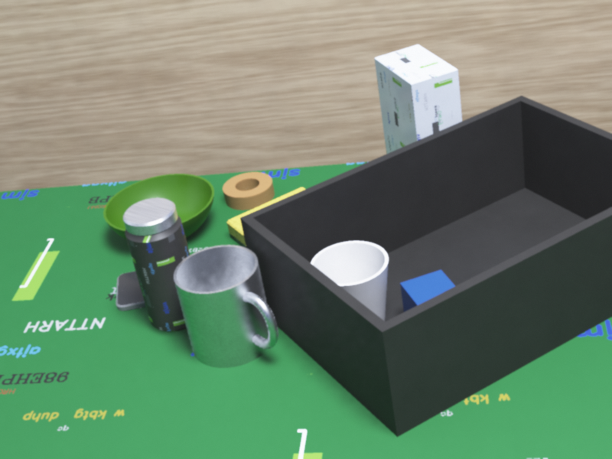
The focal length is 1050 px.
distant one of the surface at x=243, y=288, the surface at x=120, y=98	The surface at x=120, y=98
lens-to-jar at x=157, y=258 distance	1.08 metres
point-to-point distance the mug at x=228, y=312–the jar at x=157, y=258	0.10 metres
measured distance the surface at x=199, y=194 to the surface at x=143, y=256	0.27 metres
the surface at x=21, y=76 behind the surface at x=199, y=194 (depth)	0.44 metres
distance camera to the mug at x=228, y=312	1.04 metres
